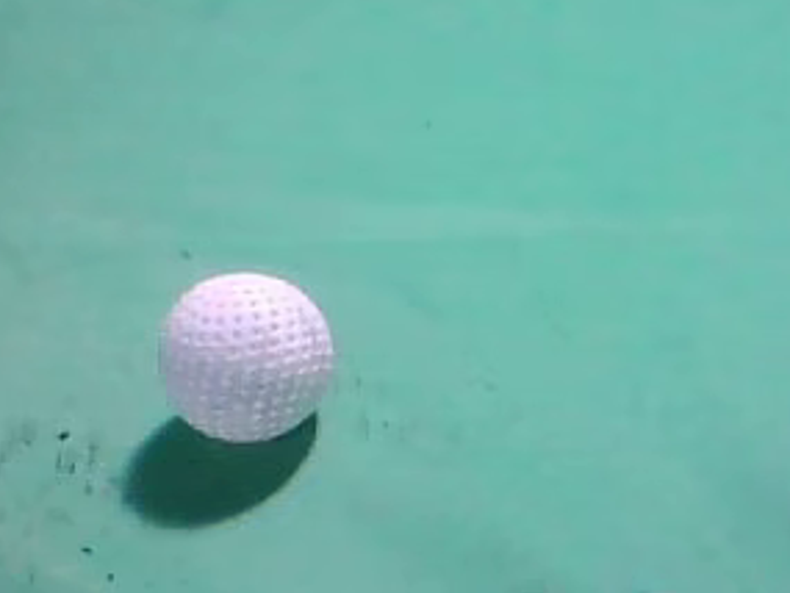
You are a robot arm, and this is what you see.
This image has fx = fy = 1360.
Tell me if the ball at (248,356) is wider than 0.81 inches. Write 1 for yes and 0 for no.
1
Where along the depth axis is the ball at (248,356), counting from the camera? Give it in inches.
12.0 inches
